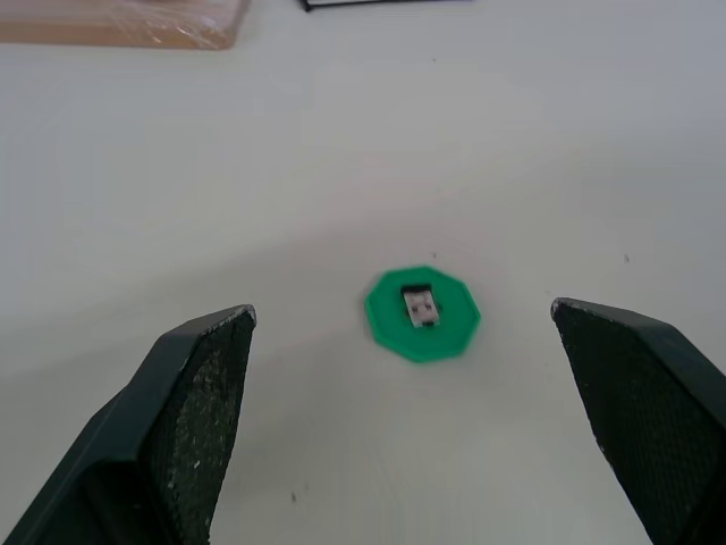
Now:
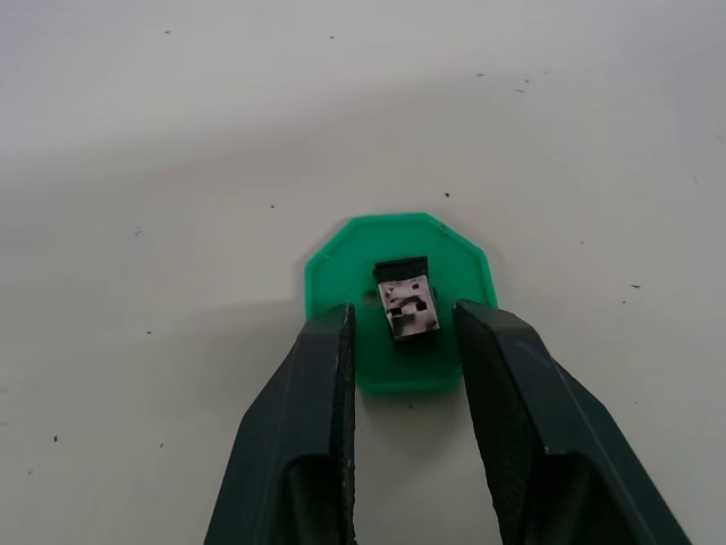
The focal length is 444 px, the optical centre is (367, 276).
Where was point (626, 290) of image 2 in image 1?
[552, 287]
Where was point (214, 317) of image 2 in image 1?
[316, 328]
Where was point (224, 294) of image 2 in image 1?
[317, 315]
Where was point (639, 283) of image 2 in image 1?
[558, 283]
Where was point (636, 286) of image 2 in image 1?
[557, 285]
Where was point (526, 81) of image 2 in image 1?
[467, 179]
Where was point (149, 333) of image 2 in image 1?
[274, 343]
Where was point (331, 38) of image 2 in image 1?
[338, 161]
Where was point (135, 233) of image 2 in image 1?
[244, 287]
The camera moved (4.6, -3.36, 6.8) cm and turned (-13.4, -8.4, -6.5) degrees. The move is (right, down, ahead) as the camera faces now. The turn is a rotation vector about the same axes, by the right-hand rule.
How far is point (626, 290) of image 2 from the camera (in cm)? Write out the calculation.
Match in image 1: (552, 287)
Lens distortion: small
With the camera's turn undone = (552, 287) rotated by (13.4, 8.4, 6.5) degrees = (642, 206)
Shift in y = 206 - 290 = -84 px
Pixels from centre = 206 - 276 = -70 px
Depth = (focal length × move down - pixels from centre × move ahead) / shift = (444 × (-3.36) - (-70) × 6.8) / (-84) = (-1491.84 - (-476)) / (-84) = -1015.84 / (-84) = 12.1 cm
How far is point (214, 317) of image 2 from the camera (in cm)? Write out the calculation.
Match in image 1: (316, 328)
Lens distortion: small
With the camera's turn undone = (316, 328) rotated by (13.4, 8.4, 6.5) degrees = (382, 221)
Shift in x = 382 - 214 = 168 px
Pixels from centre = 382 - 367 = 15 px
Depth = (focal length × move right - pixels from centre × move ahead) / shift = (444 × 4.6 - 15 × 6.8) / 168 = (2042.4 - 102) / 168 = 1940.4 / 168 = 11.6 cm
